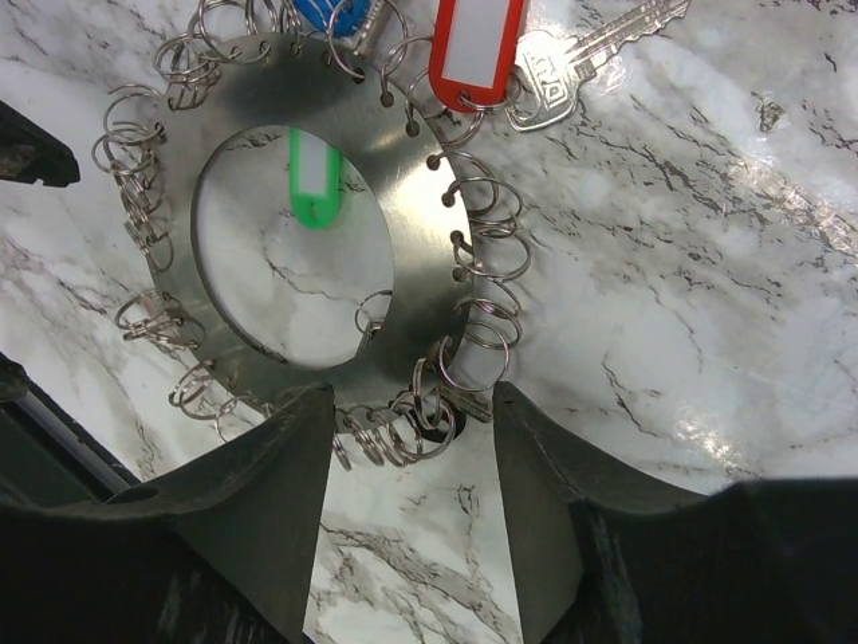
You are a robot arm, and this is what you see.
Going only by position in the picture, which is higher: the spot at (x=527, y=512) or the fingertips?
the fingertips
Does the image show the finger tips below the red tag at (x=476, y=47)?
yes
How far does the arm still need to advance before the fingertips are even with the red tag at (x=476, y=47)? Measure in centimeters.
6.8
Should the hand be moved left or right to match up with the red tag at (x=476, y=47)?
right
